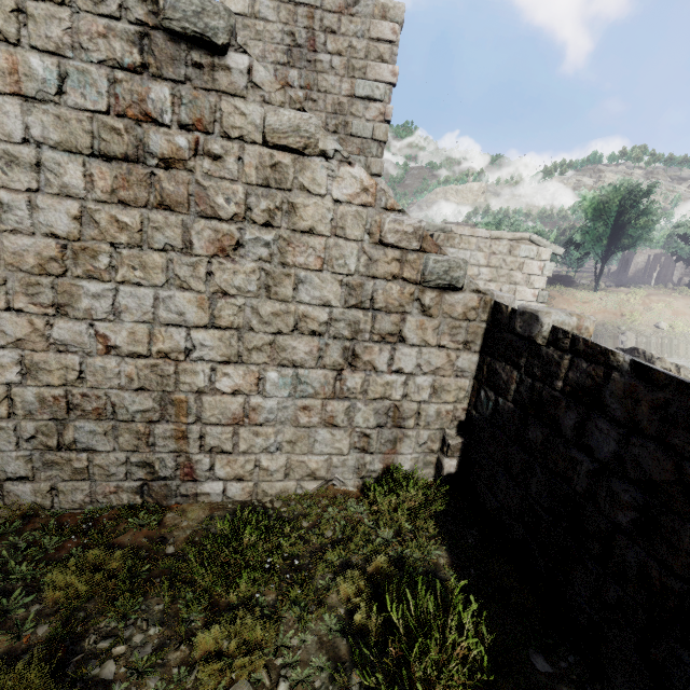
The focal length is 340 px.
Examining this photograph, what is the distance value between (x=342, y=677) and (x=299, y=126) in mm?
5927

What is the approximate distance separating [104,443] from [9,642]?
2.12m

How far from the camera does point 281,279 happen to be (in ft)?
15.6

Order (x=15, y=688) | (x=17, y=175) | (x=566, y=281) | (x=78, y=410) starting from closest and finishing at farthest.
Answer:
(x=15, y=688) < (x=17, y=175) < (x=78, y=410) < (x=566, y=281)

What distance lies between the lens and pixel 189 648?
336cm

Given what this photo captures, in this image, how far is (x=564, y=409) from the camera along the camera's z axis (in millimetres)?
4031

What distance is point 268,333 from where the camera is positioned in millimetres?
4879

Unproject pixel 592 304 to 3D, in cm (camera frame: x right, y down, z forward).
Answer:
(2754, -450, 3841)

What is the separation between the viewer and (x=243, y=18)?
8023mm

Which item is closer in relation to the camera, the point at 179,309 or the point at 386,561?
the point at 386,561

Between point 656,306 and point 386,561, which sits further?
point 656,306

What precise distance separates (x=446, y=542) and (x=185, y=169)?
5922 mm

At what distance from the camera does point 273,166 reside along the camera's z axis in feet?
14.4

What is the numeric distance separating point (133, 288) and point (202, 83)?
8.44 ft

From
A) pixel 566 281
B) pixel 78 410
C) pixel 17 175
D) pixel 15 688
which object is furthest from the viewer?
pixel 566 281

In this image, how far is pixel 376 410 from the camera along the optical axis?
5.57 m

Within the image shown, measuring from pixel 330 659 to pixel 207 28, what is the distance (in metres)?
6.72

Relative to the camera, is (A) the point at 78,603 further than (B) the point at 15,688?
Yes

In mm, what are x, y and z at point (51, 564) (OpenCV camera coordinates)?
(-3543, 2646, 4160)

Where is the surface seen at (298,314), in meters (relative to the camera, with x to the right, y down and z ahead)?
(-0.67, -0.44, 4.91)

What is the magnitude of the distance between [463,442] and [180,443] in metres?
4.47

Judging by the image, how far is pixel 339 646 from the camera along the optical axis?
11.3 ft

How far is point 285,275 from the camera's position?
4.74 m
